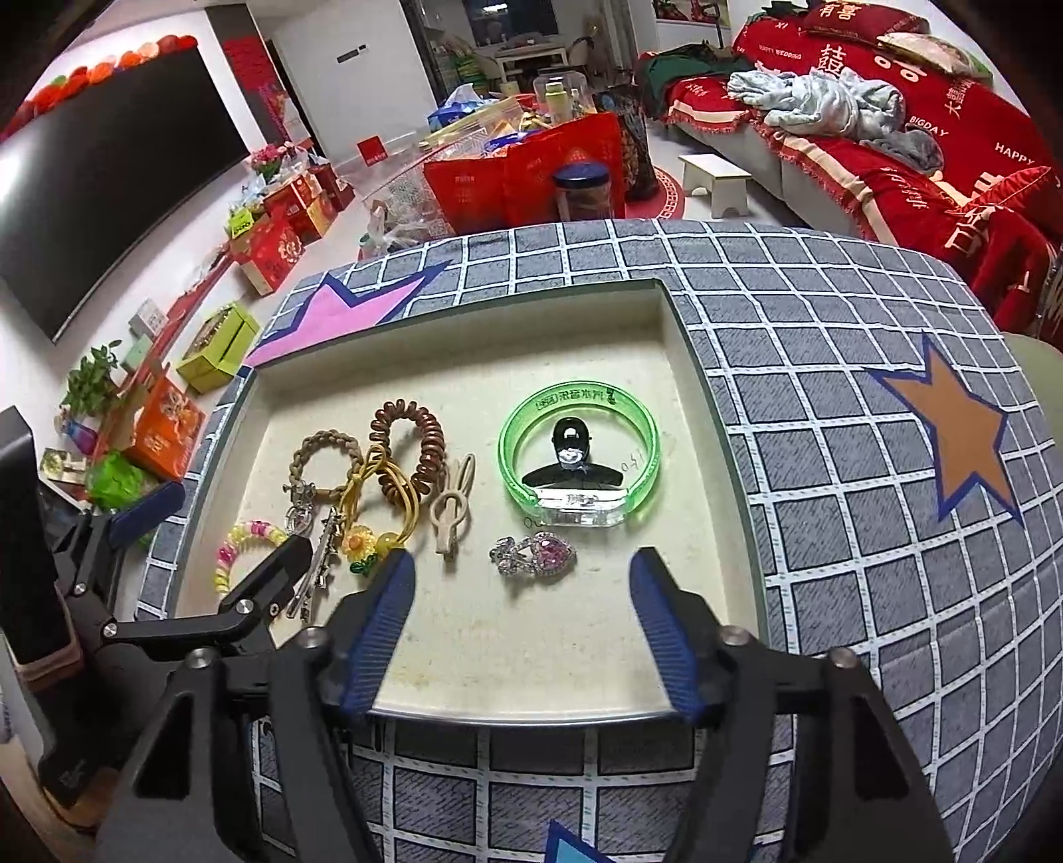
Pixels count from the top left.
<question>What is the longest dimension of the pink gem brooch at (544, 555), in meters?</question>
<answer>0.038</answer>
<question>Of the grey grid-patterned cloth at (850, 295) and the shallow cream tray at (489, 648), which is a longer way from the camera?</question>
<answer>grey grid-patterned cloth</answer>
